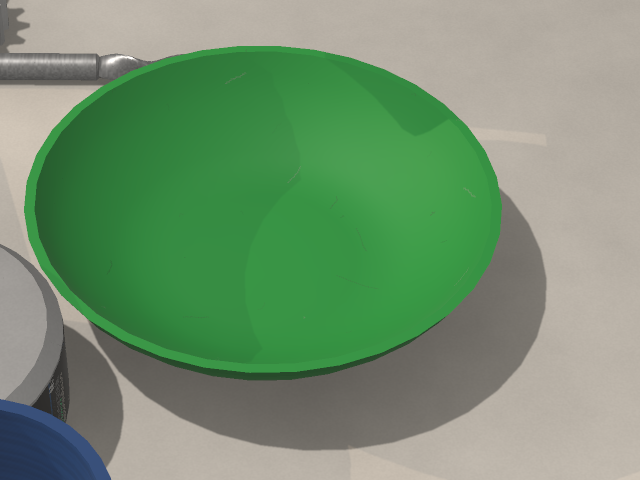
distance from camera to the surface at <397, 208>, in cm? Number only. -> 54.7
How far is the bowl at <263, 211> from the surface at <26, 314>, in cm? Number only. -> 10.2
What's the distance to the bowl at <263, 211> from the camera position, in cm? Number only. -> 54.9
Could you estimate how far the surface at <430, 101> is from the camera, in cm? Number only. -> 54.9
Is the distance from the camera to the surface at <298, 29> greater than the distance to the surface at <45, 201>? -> Yes.
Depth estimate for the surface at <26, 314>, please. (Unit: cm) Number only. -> 47.3
